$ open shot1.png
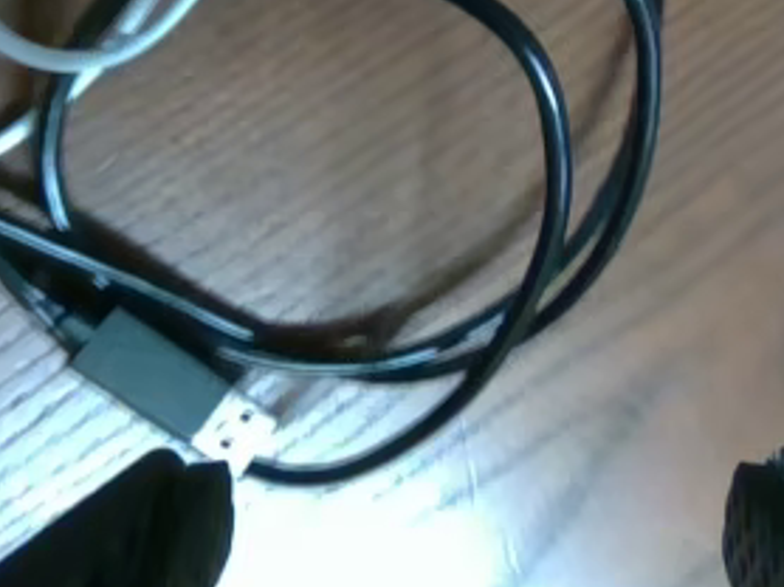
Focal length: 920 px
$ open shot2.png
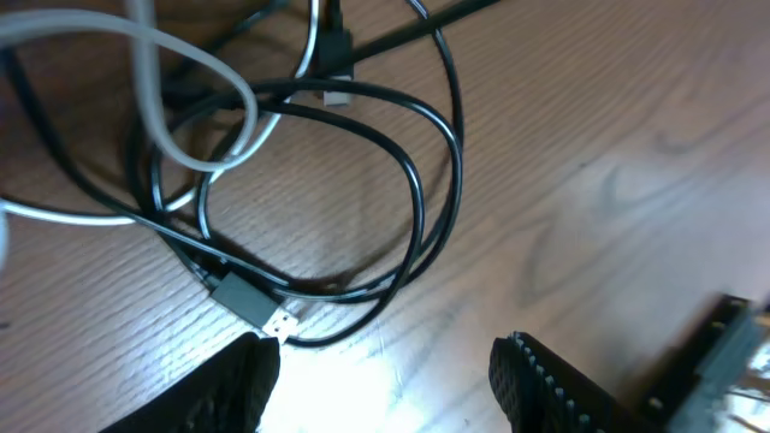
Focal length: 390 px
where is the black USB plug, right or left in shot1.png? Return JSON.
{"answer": "left"}
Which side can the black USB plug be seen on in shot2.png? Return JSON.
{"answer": "left"}
